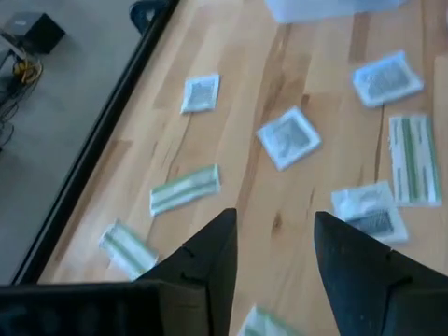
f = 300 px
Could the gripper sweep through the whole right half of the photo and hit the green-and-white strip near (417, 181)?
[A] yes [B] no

A

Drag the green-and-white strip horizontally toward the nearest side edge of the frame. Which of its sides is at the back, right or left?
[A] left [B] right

A

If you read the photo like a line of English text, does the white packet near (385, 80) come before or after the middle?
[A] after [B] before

A

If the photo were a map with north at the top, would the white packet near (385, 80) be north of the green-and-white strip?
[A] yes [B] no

A

